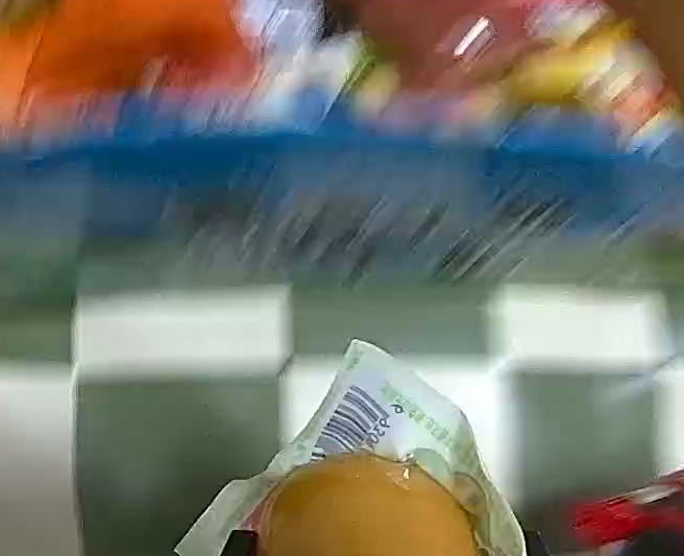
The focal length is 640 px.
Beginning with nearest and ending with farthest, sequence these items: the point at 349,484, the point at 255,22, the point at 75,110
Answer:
the point at 349,484
the point at 75,110
the point at 255,22

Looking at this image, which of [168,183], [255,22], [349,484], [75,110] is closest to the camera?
[349,484]

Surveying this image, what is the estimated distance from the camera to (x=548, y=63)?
253 mm

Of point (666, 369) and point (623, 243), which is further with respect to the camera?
point (666, 369)

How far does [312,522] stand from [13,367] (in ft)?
0.556

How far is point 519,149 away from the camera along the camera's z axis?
146mm

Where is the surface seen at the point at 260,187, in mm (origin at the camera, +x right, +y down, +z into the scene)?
(-21, -23, 161)

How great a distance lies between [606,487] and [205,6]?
0.810 feet

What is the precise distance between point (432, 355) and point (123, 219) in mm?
132

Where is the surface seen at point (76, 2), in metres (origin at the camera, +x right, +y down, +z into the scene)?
(-0.094, -0.100, 0.198)

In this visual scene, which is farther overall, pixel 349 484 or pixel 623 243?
pixel 623 243

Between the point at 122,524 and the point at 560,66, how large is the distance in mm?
255

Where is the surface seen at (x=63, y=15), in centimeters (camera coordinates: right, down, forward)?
(-10.0, -9.8, 20.2)

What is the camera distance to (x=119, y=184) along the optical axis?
5.88 inches

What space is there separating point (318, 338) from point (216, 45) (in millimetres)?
117

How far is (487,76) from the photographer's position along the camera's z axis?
246mm

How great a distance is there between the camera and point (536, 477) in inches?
9.50

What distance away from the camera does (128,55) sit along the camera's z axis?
0.670 ft

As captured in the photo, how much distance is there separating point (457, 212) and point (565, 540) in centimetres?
14.8

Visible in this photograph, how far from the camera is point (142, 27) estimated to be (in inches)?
7.84

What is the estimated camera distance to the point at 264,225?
0.608ft

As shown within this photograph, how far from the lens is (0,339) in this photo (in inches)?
8.82

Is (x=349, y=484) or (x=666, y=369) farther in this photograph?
(x=666, y=369)
